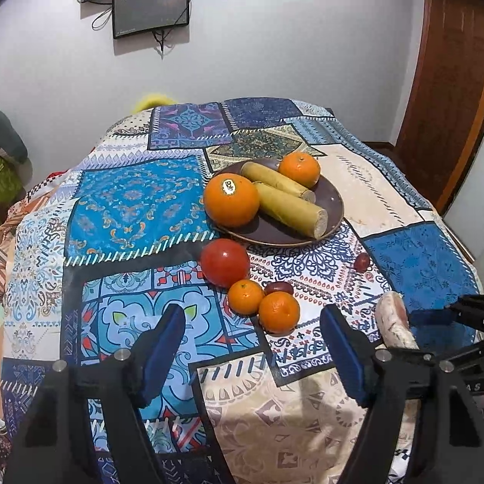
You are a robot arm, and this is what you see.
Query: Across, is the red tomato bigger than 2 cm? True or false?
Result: True.
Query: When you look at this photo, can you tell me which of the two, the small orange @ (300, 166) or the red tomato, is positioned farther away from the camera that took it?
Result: small orange
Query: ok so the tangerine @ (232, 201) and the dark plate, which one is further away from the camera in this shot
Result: dark plate
